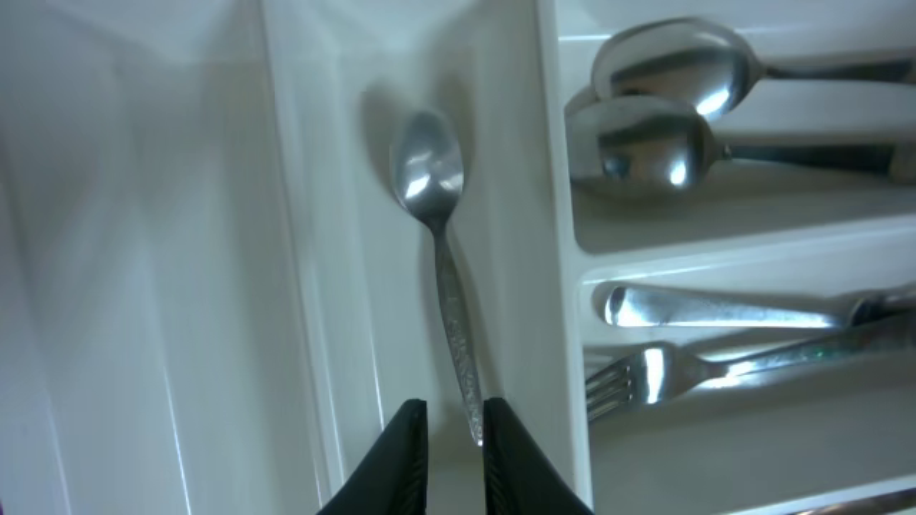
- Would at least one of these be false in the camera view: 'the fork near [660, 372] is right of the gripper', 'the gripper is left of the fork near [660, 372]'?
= no
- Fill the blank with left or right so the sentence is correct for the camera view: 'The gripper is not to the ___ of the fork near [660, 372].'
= right
